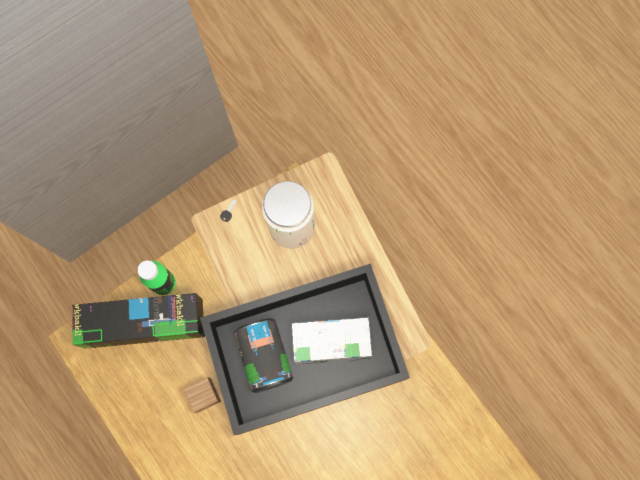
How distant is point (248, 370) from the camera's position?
4.090ft

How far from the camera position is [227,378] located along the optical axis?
125.9 centimetres

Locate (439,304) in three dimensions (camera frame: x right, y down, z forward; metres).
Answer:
(0.320, 0.173, 2.016)

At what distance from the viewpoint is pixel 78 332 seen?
1260mm

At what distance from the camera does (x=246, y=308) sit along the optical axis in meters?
1.258

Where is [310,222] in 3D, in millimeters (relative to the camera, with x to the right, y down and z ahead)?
(-16, -29, 1253)

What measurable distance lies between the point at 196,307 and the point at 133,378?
0.178m

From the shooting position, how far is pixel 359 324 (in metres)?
1.245

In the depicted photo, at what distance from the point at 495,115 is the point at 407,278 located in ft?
1.762

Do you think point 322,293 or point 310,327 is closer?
point 310,327

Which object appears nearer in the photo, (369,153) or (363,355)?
(363,355)

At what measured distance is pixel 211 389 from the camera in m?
1.259

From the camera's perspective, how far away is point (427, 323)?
78.95 inches

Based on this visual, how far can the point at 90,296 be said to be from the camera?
203.7 centimetres

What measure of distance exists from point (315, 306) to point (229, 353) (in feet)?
0.560

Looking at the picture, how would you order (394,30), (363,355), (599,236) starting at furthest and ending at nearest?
(394,30)
(599,236)
(363,355)

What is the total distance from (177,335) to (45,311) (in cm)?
91.7
